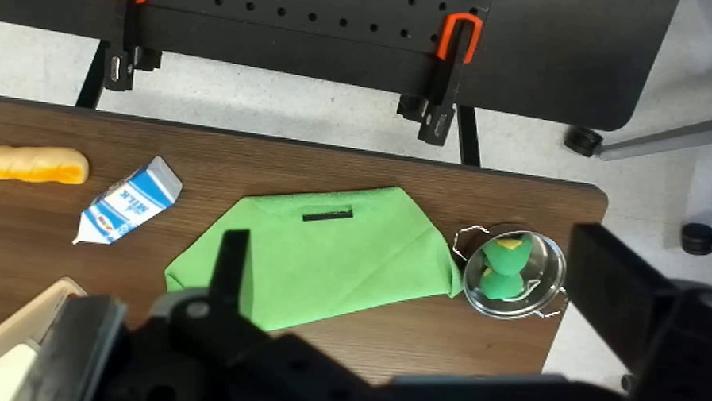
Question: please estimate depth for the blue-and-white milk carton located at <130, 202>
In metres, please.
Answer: 0.508

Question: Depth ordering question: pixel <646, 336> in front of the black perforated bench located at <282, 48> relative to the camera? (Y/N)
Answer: Y

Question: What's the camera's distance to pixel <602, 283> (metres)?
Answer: 0.149

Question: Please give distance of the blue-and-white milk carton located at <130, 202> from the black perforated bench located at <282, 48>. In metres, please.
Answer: 0.192

